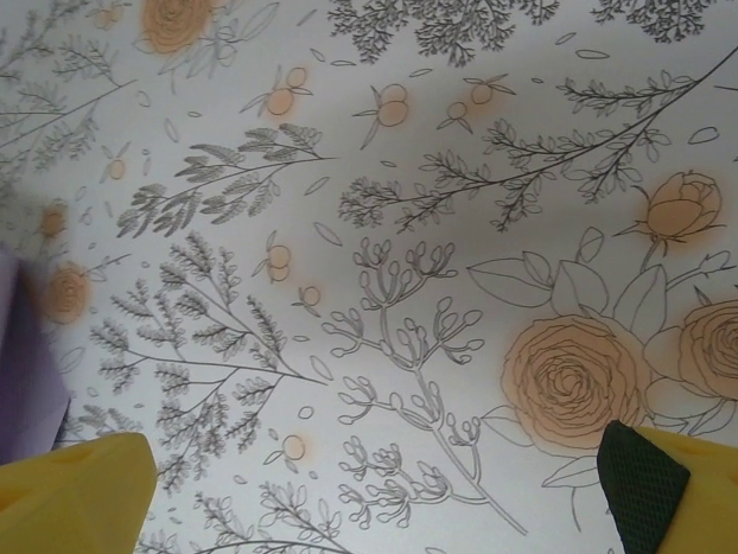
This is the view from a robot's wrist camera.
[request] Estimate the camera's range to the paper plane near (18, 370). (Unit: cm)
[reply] 23.1 cm, roughly.
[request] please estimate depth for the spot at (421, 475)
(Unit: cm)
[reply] Looks like 14.8 cm.
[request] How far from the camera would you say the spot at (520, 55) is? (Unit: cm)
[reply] Estimated at 14.4 cm.
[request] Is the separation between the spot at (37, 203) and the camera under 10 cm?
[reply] no
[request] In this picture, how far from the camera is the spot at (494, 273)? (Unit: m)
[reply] It's 0.143 m away.
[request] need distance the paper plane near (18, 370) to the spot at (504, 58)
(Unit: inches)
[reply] It's about 10.3 in.
